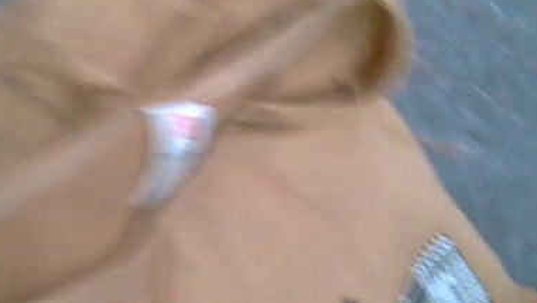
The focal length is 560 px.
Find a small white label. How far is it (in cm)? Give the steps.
Position in the image: (181, 128)
Edge pixels: (172, 196), (179, 103)
Apparent size = √((179 - 172)² + (196 - 103)²) = 93 px
Physical size ≈ 4.1 cm
Distance from the camera = focal length · physical size / apparent size = 560 · 4.1 / 93 = 24.7 cm
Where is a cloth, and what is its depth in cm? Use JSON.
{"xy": [140, 201], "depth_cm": 22.9}
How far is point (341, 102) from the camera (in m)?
0.28
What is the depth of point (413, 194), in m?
0.29
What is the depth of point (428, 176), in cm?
29.2
